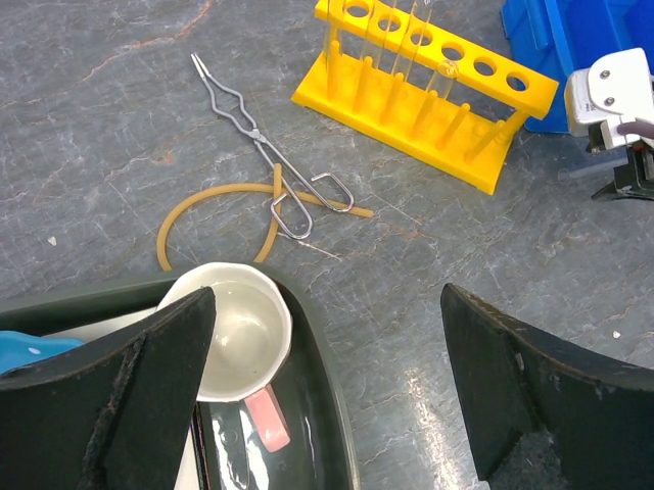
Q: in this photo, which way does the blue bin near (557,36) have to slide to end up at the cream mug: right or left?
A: left
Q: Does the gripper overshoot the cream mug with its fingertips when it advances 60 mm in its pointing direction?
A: Yes
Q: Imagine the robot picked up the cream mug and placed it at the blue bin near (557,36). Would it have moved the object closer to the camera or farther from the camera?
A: farther
